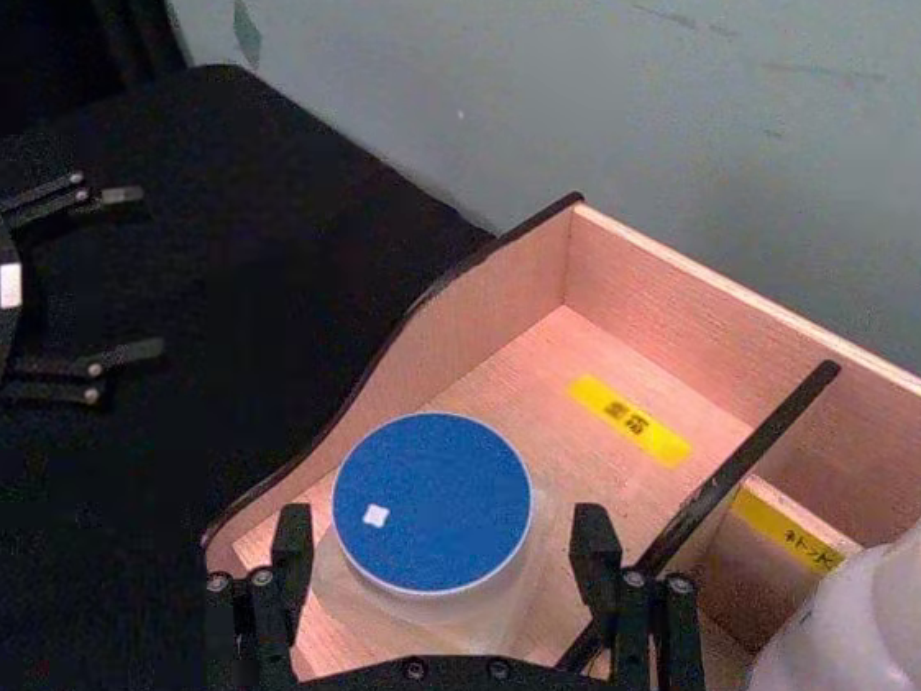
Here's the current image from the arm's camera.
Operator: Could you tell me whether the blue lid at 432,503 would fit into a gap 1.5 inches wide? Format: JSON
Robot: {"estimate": false}
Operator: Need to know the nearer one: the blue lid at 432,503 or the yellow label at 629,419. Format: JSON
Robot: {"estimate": "blue lid"}
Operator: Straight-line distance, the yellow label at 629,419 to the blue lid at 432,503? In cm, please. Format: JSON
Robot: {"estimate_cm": 11.1}
